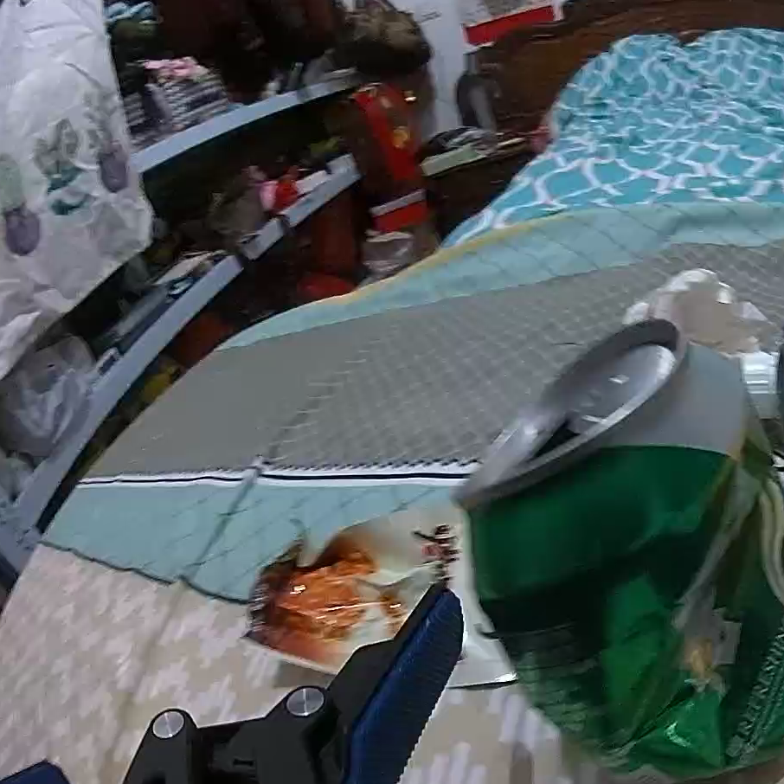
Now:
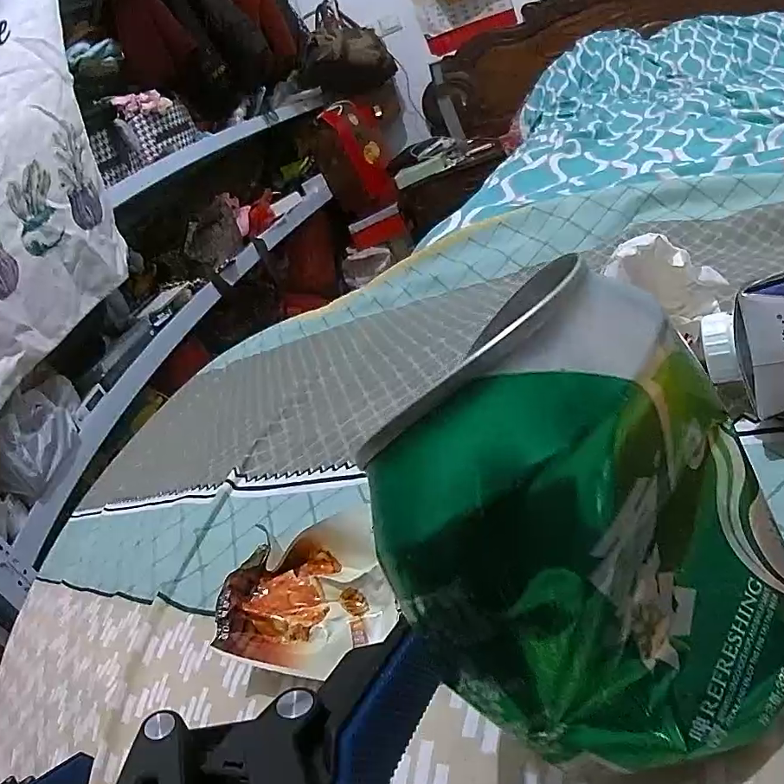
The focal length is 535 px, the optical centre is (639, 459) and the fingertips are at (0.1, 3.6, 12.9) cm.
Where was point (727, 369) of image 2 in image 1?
[764, 407]
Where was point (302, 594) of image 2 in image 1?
[338, 592]
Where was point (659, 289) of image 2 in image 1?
[706, 325]
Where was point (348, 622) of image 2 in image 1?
[385, 624]
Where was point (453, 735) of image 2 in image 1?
[489, 739]
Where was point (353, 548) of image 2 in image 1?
[392, 552]
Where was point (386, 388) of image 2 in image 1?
[419, 388]
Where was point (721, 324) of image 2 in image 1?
[761, 364]
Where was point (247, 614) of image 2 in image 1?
[282, 609]
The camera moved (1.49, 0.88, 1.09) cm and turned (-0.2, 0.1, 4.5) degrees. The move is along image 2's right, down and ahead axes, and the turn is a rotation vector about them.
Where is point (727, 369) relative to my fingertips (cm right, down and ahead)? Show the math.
Match in image 1: (764, 407)
Lens distortion: small
Without the rotation = (764, 407) rotated by (0.2, -0.1, -4.5) degrees = (759, 396)
Disparity in x = 759 − 727 = 32 px
Pixels from centre = 759 − 639 = 120 px
Depth = (focal length × move right − pixels from centre × move ahead) ÷ disparity = (535 × 1.49 − 120 × 1.09) ÷ 32 = (797.15 − 130.8) ÷ 32 = 666.35 ÷ 32 = 20.8 cm
Right of the camera = (x − centre x) × depth ÷ focal length = (727 − 639) × 20.8 ÷ 535 = 3.4 cm
Down from the camera = (y − centre y) × depth ÷ focal length = (369 − 459) × 20.8 ÷ 535 = -3.5 cm
Offset = (right, down, depth) − fingertips = (3.4, -3.5, 20.8) − (0.1, 3.6, 12.9) = (3.3, -7.1, 7.9) cm
Is that point where the fingertips would close? no
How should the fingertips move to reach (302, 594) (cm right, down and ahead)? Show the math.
Match in image 1: (338, 592)
Lens distortion: too large to triangulate
Estimated depth ≈ 16.1 cm
Right of the camera ≈ -12.2 cm
Down from the camera ≈ 4.9 cm
Offset = (right, down, depth) − fingertips = (-12.2, 4.9, 16.1) − (0.1, 3.6, 12.9) = (-12.3, 1.3, 3.2) cm
Is that point where the fingertips would close? no
